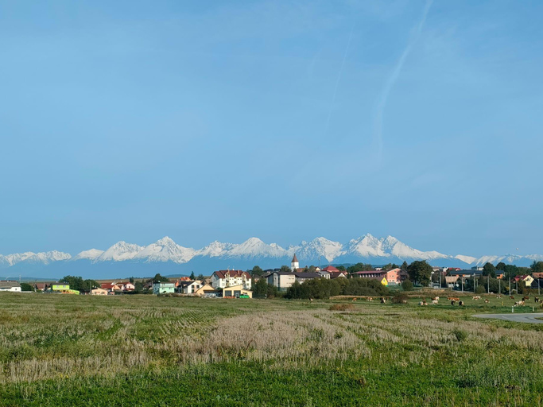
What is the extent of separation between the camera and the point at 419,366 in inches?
834

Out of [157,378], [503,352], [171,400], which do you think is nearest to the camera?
[171,400]

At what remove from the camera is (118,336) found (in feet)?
104

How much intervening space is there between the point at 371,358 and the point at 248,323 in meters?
17.8

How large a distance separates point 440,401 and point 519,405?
2.27 m

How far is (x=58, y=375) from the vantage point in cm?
1844

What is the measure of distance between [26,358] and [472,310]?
6387 cm

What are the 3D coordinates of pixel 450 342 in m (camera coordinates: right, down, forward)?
(10.26, 7.97, 29.09)

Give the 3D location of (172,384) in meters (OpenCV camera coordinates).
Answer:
(-3.39, 6.17, 17.14)

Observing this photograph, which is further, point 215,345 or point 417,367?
point 215,345

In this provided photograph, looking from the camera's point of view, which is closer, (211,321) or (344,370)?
(344,370)

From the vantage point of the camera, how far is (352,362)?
21593 mm

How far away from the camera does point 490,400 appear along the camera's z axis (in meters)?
15.5

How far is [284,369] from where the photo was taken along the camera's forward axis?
64.7 feet

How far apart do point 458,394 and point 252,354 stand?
9.45 meters

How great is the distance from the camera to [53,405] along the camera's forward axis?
14.6 m

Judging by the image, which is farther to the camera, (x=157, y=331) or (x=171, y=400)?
(x=157, y=331)

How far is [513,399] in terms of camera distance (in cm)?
1553

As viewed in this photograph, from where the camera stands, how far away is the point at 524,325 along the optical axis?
43.3 m

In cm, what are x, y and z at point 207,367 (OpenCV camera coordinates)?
(-251, 648, 1986)

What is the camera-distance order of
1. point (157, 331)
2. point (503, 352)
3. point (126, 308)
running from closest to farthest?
point (503, 352) < point (157, 331) < point (126, 308)

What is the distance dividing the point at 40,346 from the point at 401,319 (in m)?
33.5

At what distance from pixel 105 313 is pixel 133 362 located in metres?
36.5
